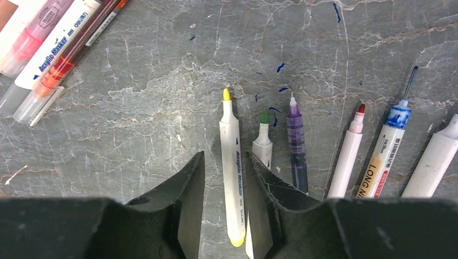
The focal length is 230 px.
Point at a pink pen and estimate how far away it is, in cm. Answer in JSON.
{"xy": [35, 32], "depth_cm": 15.4}
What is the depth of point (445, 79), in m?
0.13
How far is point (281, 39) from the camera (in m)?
0.14
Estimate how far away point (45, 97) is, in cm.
17.2
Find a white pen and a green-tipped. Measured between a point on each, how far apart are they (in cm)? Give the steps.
White pen: at (229, 130), depth ≈ 15.2 cm
Green-tipped: at (264, 121), depth ≈ 15.2 cm
Offset in the image plane ≈ 2.4 cm
Depth offset = 15.2 − 15.2 = 0.0 cm
Distance = √(offset in the image plane² + depth offset²) = √(2.4² + 0.0²) = 2.4 cm
